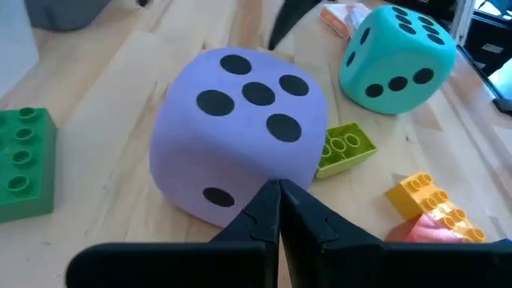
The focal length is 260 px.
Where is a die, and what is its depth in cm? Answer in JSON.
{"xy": [238, 136], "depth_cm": 10.6}
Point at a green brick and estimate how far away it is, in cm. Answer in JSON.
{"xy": [27, 126], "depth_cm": 15.1}
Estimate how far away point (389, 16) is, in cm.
23.7
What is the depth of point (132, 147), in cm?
18.1
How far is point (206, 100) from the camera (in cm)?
11.4
